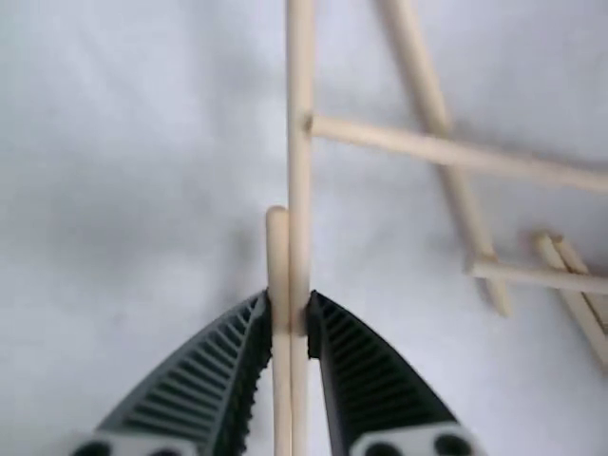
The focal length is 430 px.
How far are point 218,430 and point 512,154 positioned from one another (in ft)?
0.355

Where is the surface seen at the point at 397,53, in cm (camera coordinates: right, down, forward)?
(2.4, -4.6, 11.4)

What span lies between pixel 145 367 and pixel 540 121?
0.531 feet

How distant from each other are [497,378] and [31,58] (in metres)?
0.193

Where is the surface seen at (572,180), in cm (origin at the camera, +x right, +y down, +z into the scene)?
(8.2, -1.4, 13.2)

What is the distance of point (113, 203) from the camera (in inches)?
5.32

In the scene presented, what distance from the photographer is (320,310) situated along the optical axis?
0.394 feet

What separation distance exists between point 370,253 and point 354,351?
47 mm

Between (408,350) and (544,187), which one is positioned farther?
(408,350)

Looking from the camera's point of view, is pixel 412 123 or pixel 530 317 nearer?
pixel 412 123

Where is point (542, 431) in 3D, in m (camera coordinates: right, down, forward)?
(0.106, 0.091, 0.191)

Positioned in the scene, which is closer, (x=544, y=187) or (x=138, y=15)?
(x=138, y=15)

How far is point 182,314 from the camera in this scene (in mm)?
157

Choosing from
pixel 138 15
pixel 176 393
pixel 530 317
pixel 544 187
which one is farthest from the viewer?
pixel 530 317

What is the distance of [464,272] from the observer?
148mm

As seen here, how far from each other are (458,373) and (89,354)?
0.473 ft

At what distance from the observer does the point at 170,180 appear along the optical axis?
131 millimetres

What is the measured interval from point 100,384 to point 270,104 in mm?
133

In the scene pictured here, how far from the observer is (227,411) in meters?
0.085

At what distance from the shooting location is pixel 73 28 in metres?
0.111

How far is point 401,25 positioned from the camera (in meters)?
0.110

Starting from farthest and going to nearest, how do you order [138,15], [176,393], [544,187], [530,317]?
[530,317] > [544,187] > [138,15] > [176,393]

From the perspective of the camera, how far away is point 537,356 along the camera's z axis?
16.8 centimetres
